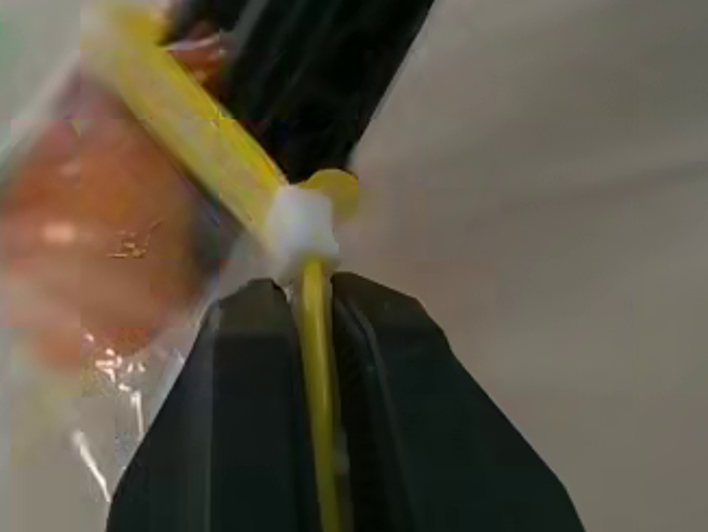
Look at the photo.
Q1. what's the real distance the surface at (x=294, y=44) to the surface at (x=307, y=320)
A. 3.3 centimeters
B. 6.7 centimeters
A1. B. 6.7 centimeters

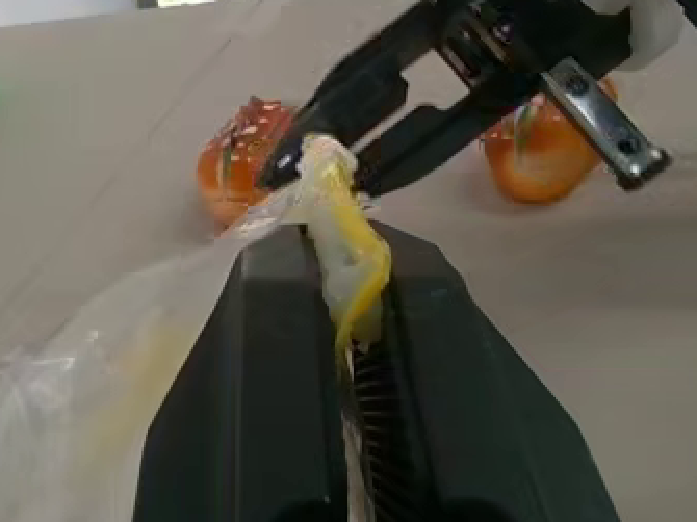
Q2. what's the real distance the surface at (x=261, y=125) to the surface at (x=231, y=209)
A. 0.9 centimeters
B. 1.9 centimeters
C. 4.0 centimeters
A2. C. 4.0 centimeters

